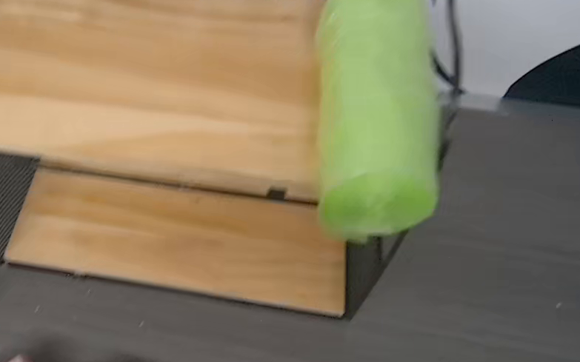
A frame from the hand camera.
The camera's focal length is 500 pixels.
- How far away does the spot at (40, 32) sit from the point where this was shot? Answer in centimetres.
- ~30.7 centimetres
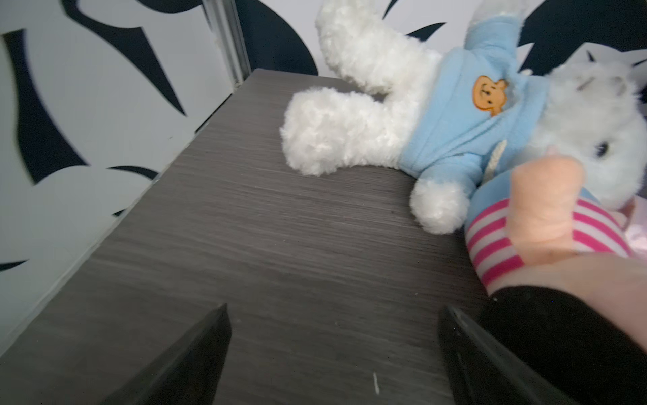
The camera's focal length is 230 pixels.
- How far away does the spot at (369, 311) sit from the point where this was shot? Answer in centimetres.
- ~16.4 centimetres
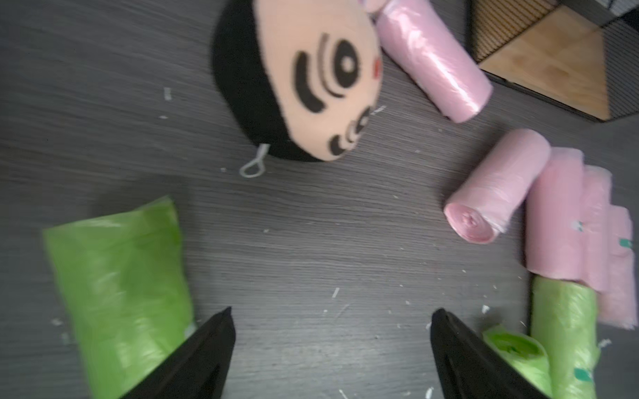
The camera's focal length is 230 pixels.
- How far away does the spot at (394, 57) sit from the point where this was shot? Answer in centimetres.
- ~23.5 centimetres
